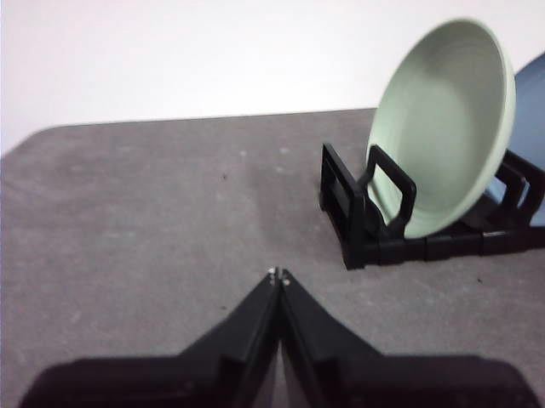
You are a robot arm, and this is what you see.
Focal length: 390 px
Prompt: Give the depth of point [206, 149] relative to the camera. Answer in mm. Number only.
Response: 610

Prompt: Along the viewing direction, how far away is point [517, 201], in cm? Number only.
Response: 34.8

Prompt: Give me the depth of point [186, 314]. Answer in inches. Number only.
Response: 12.1

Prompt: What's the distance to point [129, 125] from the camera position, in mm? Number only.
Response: 719

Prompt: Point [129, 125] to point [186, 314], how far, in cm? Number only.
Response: 51.5

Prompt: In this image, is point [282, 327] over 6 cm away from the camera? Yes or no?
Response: yes

